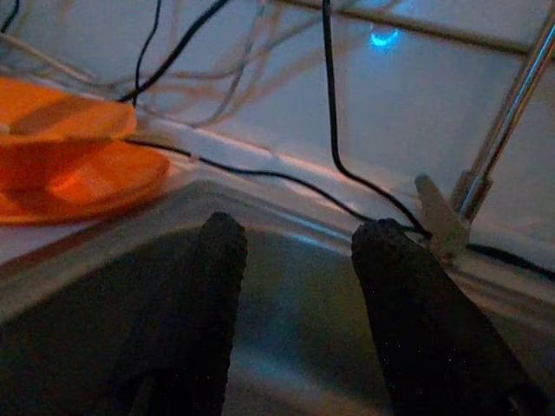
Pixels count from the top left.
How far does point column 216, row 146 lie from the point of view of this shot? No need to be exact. That's 45 cm.
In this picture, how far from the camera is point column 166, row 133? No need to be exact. Roughly 46 cm.
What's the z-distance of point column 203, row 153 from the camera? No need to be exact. Looks like 45 cm.
